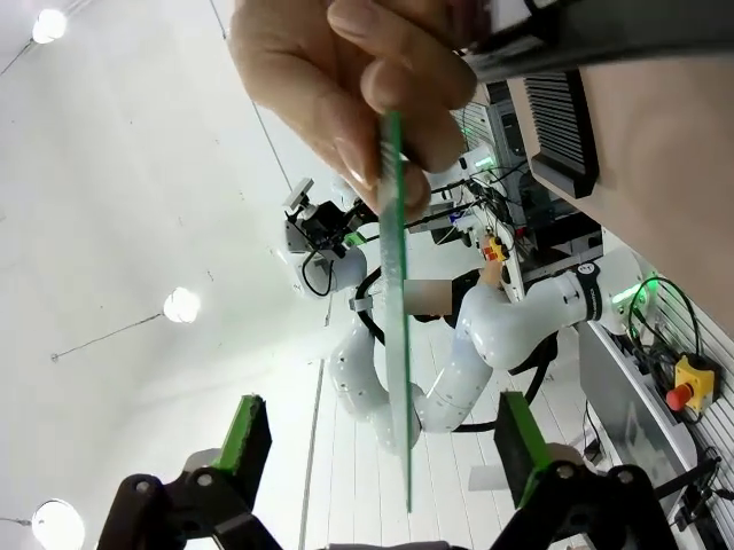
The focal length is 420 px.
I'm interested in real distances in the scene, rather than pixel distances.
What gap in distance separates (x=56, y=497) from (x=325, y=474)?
2.90 m

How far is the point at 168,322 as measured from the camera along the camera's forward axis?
5574 millimetres

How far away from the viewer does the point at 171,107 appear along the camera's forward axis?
164.27 inches

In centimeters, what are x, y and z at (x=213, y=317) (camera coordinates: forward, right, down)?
(551.2, -216.8, 49.8)

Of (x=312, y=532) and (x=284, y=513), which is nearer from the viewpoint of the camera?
(x=312, y=532)

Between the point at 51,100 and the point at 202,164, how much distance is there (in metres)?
2.42

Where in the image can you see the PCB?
(396, 298)

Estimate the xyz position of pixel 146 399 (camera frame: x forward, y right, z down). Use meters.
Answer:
(4.373, -2.695, 1.418)

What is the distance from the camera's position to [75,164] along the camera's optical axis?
4265 millimetres

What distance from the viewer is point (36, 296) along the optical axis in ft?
11.41

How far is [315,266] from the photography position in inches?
31.60

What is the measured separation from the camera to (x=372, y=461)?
2.69 metres

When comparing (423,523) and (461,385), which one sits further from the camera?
(423,523)

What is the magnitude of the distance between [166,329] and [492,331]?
18.874 ft

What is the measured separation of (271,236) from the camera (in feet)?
16.62

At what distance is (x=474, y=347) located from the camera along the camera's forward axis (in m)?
0.83

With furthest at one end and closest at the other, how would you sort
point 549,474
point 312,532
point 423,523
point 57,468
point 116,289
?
point 116,289 > point 57,468 > point 312,532 > point 423,523 > point 549,474

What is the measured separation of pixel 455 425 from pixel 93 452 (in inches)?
175.81
